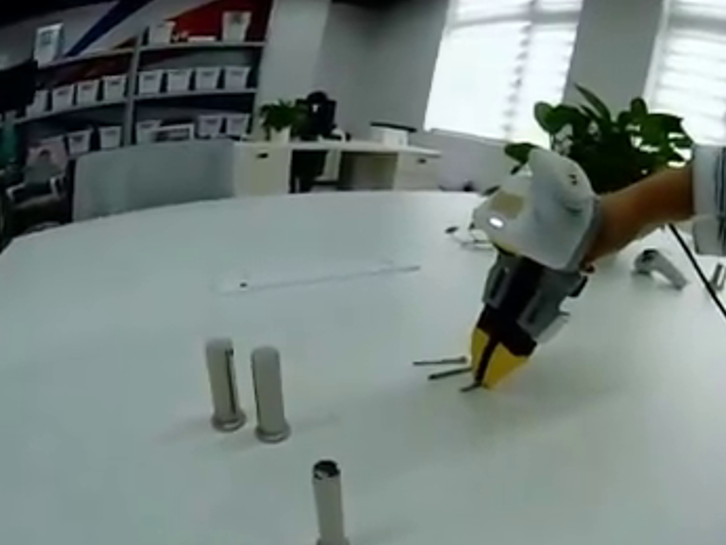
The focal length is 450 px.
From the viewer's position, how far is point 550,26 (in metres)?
2.871

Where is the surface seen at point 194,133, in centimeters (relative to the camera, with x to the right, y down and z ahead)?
(-195.2, -162.3, 466.9)

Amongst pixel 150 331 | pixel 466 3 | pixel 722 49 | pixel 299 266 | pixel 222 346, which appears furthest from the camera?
pixel 466 3

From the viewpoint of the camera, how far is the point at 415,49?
14.687ft

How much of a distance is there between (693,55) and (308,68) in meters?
4.161

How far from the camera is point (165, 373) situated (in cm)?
36.8

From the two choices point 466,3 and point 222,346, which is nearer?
point 222,346

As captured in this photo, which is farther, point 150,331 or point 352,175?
point 352,175

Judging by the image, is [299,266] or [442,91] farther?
[442,91]

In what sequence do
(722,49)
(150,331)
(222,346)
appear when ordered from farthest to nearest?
(722,49), (150,331), (222,346)

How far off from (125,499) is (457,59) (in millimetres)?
4358

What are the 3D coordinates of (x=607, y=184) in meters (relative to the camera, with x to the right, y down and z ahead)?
(0.436, -0.184, 0.733)

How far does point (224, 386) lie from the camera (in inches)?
11.60

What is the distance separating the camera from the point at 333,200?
1102 mm

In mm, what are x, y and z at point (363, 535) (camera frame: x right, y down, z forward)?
(-6, 145, 220)

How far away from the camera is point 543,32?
293.6cm

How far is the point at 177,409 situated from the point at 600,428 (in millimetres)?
348

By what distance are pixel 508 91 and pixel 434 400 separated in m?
3.552

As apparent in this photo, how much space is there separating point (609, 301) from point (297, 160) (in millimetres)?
3538

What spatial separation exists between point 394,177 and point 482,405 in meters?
3.096

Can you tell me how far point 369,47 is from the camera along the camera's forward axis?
17.546 feet

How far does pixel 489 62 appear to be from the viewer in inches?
138.01

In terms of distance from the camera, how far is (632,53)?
7.186ft
